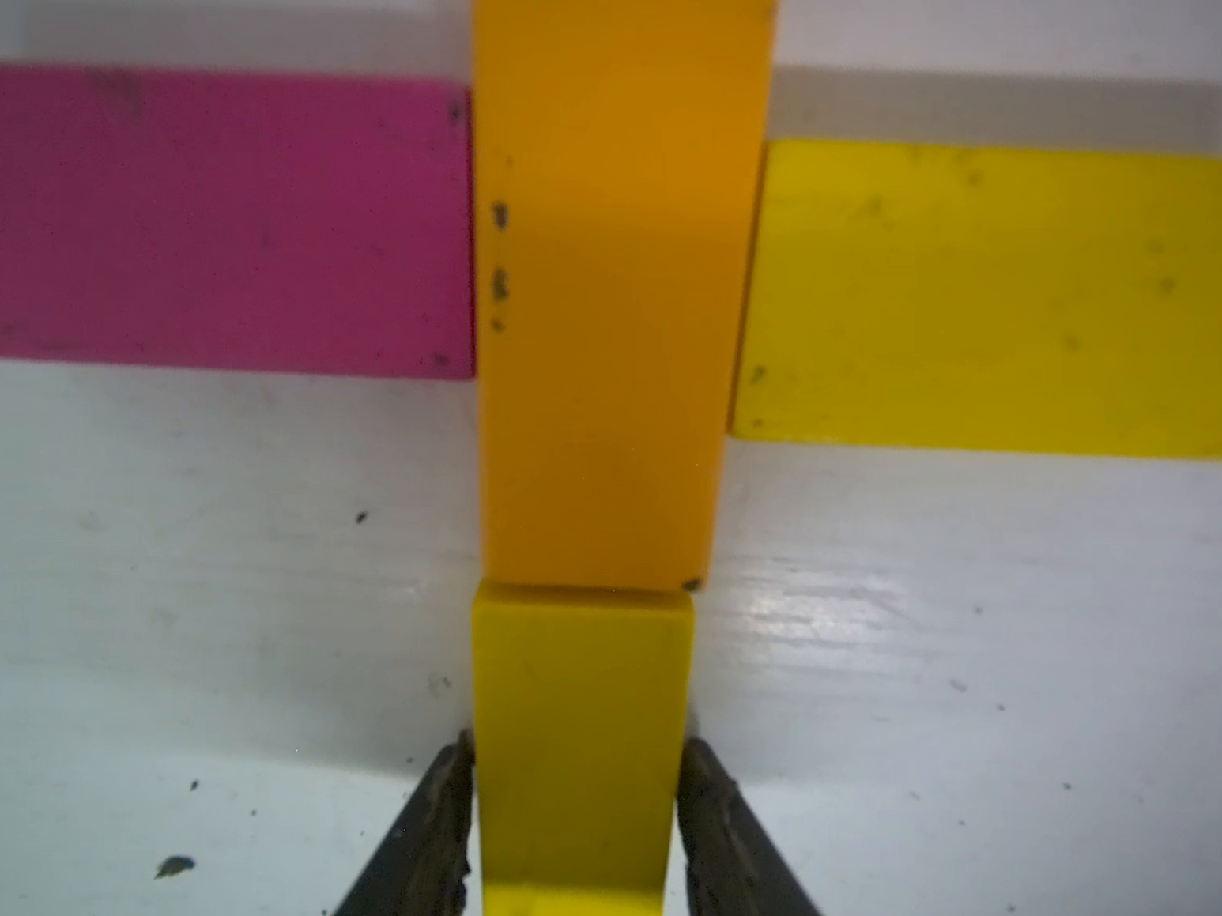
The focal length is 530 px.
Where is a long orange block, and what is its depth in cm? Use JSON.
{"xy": [620, 90], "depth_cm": 5.2}
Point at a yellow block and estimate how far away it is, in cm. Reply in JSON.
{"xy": [993, 298], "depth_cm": 5.8}
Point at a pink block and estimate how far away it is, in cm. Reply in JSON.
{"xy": [161, 215], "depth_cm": 5.7}
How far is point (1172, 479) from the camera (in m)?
0.08
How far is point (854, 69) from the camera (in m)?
0.06
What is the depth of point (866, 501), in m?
0.08
